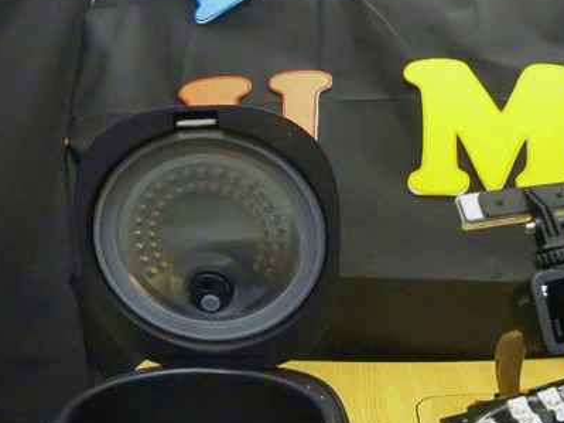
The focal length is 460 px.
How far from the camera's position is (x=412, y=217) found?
77.3cm

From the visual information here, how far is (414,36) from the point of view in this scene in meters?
0.794

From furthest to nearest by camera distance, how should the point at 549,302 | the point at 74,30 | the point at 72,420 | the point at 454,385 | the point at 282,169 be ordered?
the point at 74,30, the point at 454,385, the point at 282,169, the point at 72,420, the point at 549,302

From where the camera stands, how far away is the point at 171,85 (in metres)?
0.963

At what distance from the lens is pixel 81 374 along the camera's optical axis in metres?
0.886

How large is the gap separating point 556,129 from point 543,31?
23.1 cm

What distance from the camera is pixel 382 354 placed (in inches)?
30.41

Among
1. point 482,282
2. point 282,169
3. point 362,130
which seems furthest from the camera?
point 362,130

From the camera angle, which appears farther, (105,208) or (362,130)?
(362,130)

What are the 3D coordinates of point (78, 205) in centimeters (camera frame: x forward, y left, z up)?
(34.3, 16.5, 1.1)

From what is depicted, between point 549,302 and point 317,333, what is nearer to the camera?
point 549,302

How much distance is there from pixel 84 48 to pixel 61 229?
1.679ft

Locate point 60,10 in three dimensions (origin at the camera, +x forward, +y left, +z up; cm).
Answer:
(91.7, 53.8, 58.7)

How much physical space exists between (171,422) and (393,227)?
0.559m

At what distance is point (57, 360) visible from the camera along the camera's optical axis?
0.849 metres

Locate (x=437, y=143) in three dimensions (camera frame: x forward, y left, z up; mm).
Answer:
(768, -273, 145)

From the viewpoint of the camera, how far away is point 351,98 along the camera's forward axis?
0.840 metres

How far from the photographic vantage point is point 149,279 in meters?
0.370

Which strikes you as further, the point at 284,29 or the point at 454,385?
the point at 284,29

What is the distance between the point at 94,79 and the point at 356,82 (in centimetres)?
59.9

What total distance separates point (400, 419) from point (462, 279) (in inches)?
12.78

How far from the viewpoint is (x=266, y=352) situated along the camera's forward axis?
36.9cm

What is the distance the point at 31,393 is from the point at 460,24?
3.972ft
